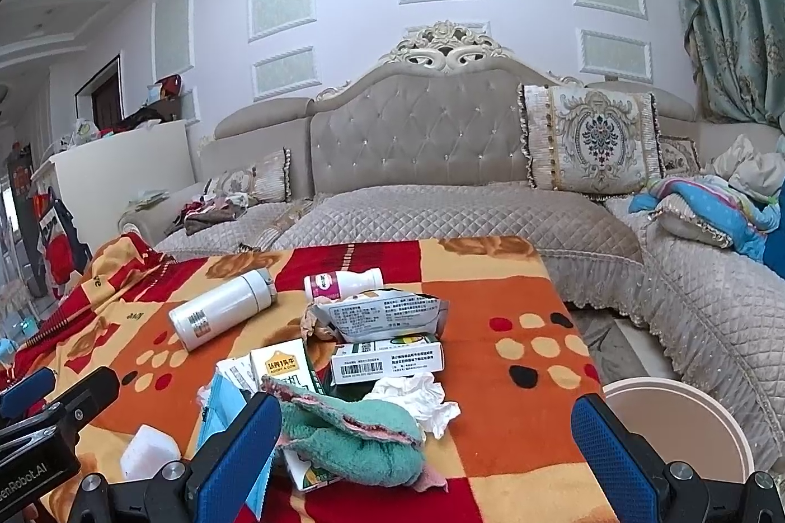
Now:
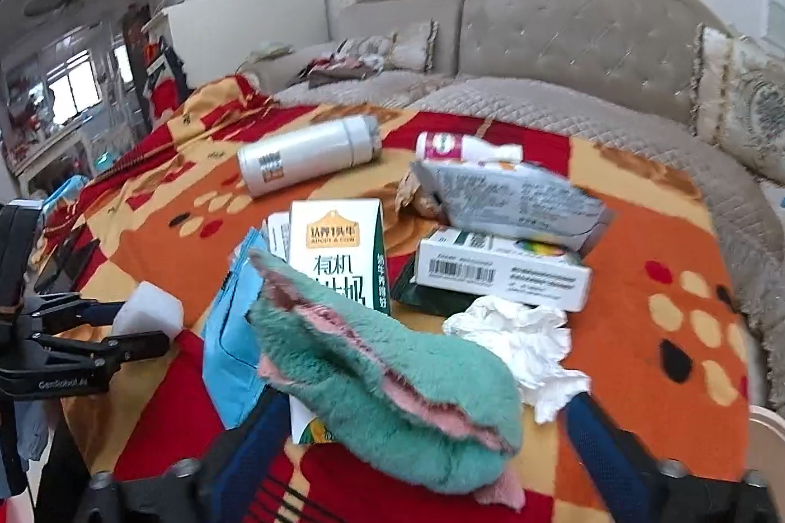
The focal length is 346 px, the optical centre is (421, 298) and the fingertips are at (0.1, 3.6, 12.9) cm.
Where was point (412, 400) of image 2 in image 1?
[358, 427]
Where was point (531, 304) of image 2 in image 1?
[410, 375]
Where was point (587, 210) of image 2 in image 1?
[429, 306]
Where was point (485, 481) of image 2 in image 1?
[414, 470]
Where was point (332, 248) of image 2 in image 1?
[284, 373]
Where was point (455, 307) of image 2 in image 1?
[364, 392]
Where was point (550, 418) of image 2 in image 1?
[444, 434]
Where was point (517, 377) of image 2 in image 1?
[414, 416]
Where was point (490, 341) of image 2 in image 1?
[392, 400]
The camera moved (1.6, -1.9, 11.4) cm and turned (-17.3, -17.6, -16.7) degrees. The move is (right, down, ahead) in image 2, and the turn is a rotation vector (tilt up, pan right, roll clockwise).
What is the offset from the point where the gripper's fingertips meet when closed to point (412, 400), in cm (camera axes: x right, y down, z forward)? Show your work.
In image 1: (358, 427)
Lens distortion: too large to triangulate
Depth ~ 9.7 cm
Right of the camera = (x - centre x) * depth / focal length = (412 - 421) * 9.7 / 346 = -0.3 cm
Down from the camera = (y - centre y) * depth / focal length = (400 - 298) * 9.7 / 346 = 2.9 cm
From the fingertips = (right, down, depth) - fingertips = (-0.3, 2.9, 9.7) - (0.1, 3.6, 12.9) = (-0.4, -0.7, -3.2) cm
Is that point where the fingertips would close? maybe
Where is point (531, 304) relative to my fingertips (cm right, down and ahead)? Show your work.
In image 1: (410, 375)
Lens distortion: small
Without the rotation = (410, 375) rotated by (17.3, 17.6, 16.7) degrees = (510, 280)
Disparity in y = 280 - 304 = -24 px
Pixels from centre = 280 - 298 = -18 px
Depth = (focal length * move down - pixels from centre * move ahead) / disparity = (346 * (-1.9) - (-18) * 11.4) / (-24) = (-657.4 - (-205.2)) / (-24) = -452.2 / (-24) = 18.8 cm
Right of the camera ~ 6.2 cm
Down from the camera ~ 0.3 cm
From the fingertips = (right, down, depth) - fingertips = (6.2, 0.3, 18.8) - (0.1, 3.6, 12.9) = (6.1, -3.3, 5.9) cm
Is that point where the fingertips would close? no
